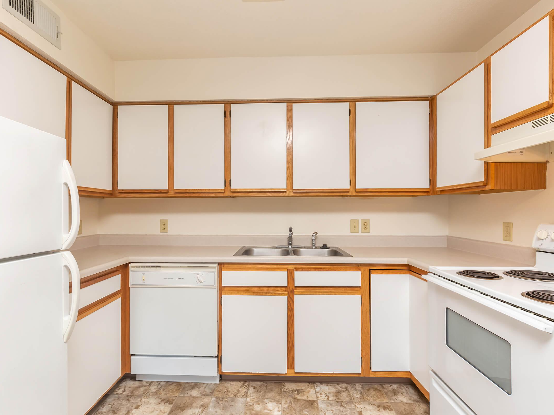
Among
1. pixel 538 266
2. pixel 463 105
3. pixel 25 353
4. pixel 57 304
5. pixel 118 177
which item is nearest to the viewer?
pixel 25 353

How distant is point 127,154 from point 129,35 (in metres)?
0.84

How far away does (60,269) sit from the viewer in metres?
1.02

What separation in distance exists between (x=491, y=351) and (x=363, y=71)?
6.49 ft

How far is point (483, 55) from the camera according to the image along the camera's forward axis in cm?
223

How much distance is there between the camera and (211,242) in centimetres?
250

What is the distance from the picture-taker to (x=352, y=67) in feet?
7.52

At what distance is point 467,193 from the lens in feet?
7.08

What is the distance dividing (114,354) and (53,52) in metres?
1.86

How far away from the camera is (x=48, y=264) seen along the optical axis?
3.18ft

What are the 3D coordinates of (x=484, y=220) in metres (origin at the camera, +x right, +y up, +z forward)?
(1.47, -0.09, 2.13)

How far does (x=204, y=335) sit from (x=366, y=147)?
70.7 inches

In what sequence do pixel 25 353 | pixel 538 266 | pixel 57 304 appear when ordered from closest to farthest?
1. pixel 25 353
2. pixel 57 304
3. pixel 538 266

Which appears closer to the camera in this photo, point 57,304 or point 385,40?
point 57,304

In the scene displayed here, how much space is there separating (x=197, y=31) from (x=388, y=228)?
2.12 metres

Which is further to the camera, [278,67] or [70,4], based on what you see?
[278,67]

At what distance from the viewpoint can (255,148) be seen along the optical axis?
88.4 inches

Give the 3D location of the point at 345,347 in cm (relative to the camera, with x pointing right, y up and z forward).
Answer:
(45, -94, 198)

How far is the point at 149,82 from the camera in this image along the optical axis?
2278mm

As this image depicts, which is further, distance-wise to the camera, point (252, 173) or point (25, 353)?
point (252, 173)

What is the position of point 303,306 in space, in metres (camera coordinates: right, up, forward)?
(0.18, -0.67, 1.97)

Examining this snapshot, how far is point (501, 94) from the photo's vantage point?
1561 millimetres

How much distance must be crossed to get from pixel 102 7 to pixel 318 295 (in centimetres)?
223
